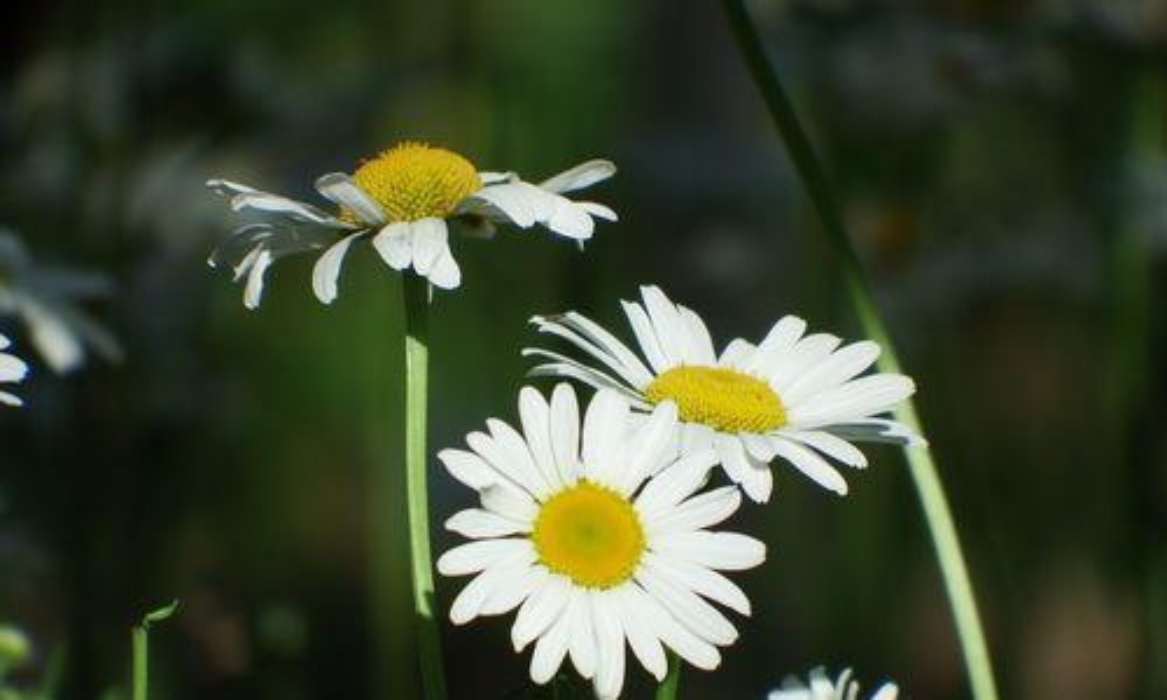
How much length does the yellow pollen disc at (720, 397) have, in m? Digits only.

0.016

The length of the white petal at (271, 204) is what, in m? Digits only.

0.017

What is the real-world size of the white daisy at (400, 213) at its longest, in m? Digits only.

0.049

Work out how far the white daisy at (400, 213) is from the camera's viewpoint. (Unit: m) Digits only.

0.402

How much is the distance from the yellow pollen disc at (720, 397) to the white daisy at (400, 213), in m? Digits only.

0.044

What's the distance from my viewpoint to the white petal at (271, 204), in m? Digits only.

0.389

